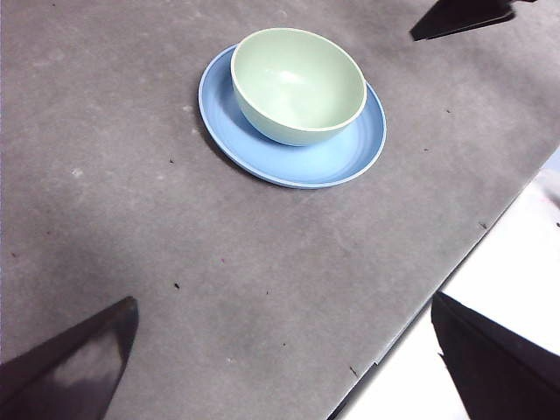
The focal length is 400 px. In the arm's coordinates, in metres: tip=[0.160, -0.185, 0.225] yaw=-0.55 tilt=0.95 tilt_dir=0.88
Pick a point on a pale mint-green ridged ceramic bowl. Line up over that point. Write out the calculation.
Pale mint-green ridged ceramic bowl: at (298, 85)
Where the gripper would land: (234, 402)
Gap right in the image ≈ 0.050 m
Gap up in the image ≈ 0.326 m
Image right, in the arm's axes = (cos(yaw), sin(yaw)) = (cos(-0.55), sin(-0.55)) = (0.853, -0.523)
Image up, in the arm's axes = (-sin(yaw), cos(yaw)) = (0.523, 0.853)
Move = gap right × image right + gap up × image up = 0.050 × (0.853, -0.523) + 0.326 × (0.523, 0.853) = (0.213, 0.252) m
New position = tip + move = (0.160, -0.185) + (0.213, 0.252) = (0.373, 0.067) m
Distance to move = √(0.213² + 0.252²) = 0.330 m
Lined up before moving (within 0.02 m)? 0.330 ≥ 0.02, so no
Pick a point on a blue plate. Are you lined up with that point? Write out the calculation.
Blue plate: at (331, 162)
Where the gripper would land: (234, 402)
Gap right in the image ≈ 0.084 m
Gap up in the image ≈ 0.228 m
Image right, in the arm's axes = (cos(yaw), sin(yaw)) = (cos(-0.55), sin(-0.55)) = (0.853, -0.523)
Image up, in the arm's axes = (-sin(yaw), cos(yaw)) = (0.523, 0.853)
Move = gap right × image right + gap up × image up = 0.084 × (0.853, -0.523) + 0.228 × (0.523, 0.853) = (0.191, 0.151) m
New position = tip + move = (0.160, -0.185) + (0.191, 0.151) = (0.351, -0.034) m
Distance to move = √(0.191² + 0.151²) = 0.243 m
Lined up (within 0.02 m)? 0.243 ≥ 0.02, so no
